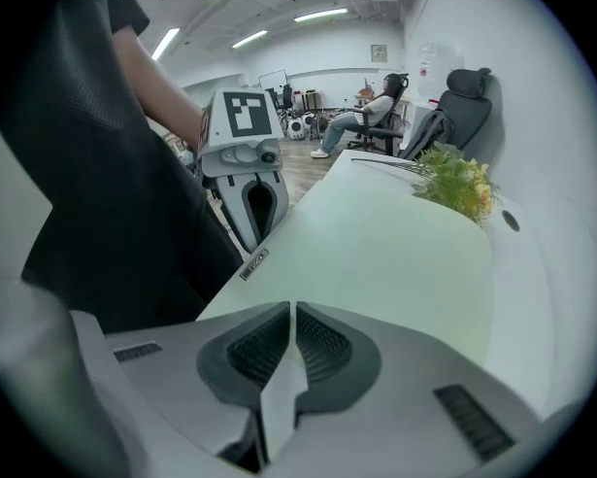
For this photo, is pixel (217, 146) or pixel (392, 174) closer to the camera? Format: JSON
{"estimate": "pixel (217, 146)"}
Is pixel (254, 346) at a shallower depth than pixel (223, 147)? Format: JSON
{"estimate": true}
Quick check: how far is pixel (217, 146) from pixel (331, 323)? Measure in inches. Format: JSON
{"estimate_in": 6.9}
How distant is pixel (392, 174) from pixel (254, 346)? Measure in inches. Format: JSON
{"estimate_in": 15.3}
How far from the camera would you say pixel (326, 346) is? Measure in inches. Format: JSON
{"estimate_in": 2.8}
